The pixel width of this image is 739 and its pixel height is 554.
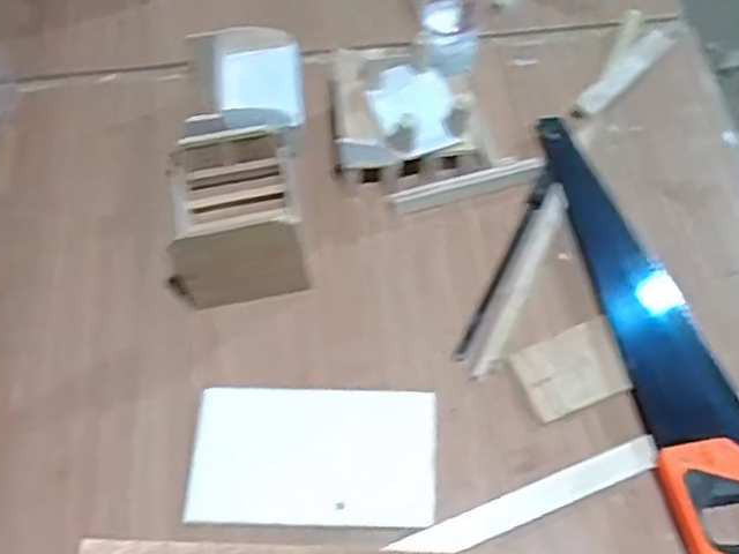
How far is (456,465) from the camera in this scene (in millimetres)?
711

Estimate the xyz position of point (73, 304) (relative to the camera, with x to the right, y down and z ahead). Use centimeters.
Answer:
(-29.8, 2.7, 82.6)

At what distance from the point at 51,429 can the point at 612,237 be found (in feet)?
1.90

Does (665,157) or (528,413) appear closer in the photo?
(528,413)

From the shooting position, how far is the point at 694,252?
836 mm

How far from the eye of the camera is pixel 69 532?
0.70 metres

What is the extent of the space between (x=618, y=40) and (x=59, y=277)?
679 millimetres

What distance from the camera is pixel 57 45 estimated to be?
1.04 metres

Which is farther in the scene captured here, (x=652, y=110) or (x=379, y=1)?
(x=379, y=1)

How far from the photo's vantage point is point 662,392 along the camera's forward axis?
728mm

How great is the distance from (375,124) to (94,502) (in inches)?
18.04

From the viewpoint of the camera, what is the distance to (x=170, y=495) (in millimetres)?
708

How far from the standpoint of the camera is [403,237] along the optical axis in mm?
843

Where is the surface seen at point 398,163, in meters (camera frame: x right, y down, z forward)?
(0.030, -0.117, 0.832)

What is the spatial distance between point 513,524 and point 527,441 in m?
0.07

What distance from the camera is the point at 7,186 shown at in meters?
0.91

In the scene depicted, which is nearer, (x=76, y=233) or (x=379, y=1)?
(x=76, y=233)

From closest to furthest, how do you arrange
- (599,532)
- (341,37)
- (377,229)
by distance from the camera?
(599,532), (377,229), (341,37)

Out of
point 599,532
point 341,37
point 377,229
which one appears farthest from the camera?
point 341,37

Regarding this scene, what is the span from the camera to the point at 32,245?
867 millimetres

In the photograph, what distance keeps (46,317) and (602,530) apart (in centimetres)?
56.6

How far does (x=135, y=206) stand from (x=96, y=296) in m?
0.11

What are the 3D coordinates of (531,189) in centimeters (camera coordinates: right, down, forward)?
(17.1, -9.2, 84.9)
